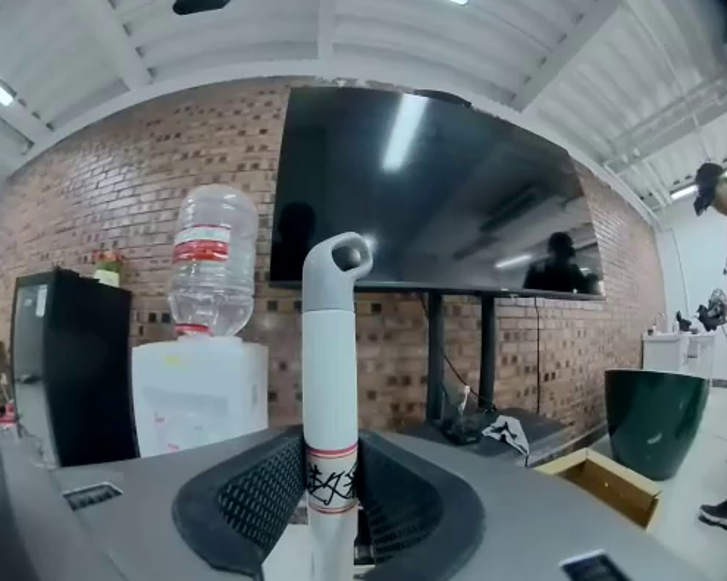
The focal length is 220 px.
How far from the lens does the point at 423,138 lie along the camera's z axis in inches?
25.39

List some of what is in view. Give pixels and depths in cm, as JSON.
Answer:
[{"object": "white handle", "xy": [332, 377], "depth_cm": 8.5}]

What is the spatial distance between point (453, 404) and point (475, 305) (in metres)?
0.610

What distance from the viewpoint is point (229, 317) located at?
522mm

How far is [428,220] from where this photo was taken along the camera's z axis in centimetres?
59.1

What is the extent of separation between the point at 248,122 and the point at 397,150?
3.229ft

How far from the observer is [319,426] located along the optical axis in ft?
0.261

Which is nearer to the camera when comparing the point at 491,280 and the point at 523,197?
the point at 491,280

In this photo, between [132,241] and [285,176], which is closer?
[285,176]

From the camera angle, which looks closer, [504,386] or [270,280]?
[270,280]

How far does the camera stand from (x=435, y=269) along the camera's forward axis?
0.570 m

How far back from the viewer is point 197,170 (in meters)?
0.896

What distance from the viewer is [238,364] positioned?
43.0 cm

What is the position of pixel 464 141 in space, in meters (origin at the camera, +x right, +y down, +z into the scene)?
(0.354, -0.512, 0.674)

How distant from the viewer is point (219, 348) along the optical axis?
0.442 m

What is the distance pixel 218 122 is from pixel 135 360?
1340mm

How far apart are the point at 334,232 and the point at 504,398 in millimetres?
1159

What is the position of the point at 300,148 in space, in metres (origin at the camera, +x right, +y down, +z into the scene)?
(-0.170, -0.412, 0.571)
